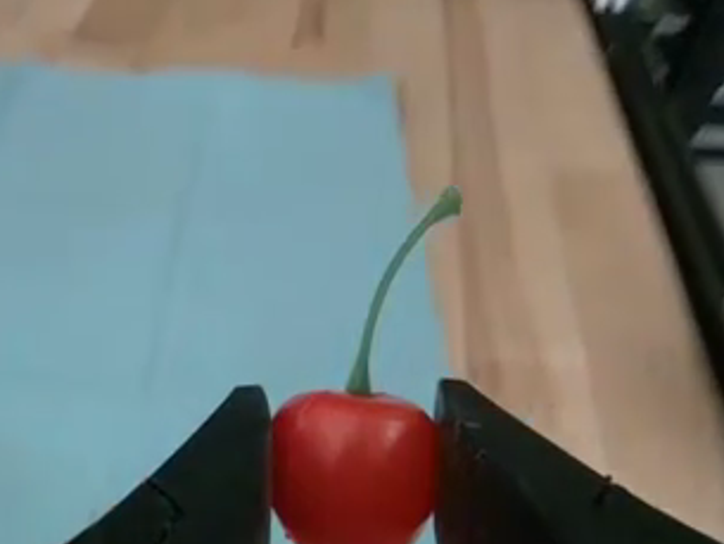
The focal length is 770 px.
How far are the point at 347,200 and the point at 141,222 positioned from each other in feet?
0.315

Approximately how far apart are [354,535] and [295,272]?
234mm

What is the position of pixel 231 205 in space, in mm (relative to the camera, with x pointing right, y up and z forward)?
(-61, 31, 352)

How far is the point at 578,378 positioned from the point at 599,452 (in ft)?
0.109

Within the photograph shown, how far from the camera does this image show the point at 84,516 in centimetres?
22.7

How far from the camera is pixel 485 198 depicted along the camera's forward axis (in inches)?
14.94

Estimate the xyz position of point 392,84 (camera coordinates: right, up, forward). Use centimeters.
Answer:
(1.6, 10.5, 44.2)

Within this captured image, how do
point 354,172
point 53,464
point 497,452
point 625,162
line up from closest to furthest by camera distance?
1. point 497,452
2. point 53,464
3. point 354,172
4. point 625,162

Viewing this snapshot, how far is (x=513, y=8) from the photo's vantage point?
53.4 centimetres

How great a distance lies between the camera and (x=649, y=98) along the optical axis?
456 millimetres

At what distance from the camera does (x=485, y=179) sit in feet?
1.277

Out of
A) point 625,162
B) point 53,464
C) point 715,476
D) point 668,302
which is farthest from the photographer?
point 625,162

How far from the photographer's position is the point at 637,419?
29.0 centimetres

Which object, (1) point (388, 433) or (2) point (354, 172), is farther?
(2) point (354, 172)

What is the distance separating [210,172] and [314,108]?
0.078 metres

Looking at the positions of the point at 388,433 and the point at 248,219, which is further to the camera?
the point at 248,219

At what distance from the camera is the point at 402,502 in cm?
9.4

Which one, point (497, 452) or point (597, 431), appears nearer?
point (497, 452)

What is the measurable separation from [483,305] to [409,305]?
3.1 centimetres

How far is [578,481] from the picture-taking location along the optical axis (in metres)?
0.078

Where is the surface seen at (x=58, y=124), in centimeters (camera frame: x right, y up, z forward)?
(-15.9, 7.7, 38.7)

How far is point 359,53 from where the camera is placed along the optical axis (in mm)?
472

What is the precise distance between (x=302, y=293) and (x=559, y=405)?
0.107 metres
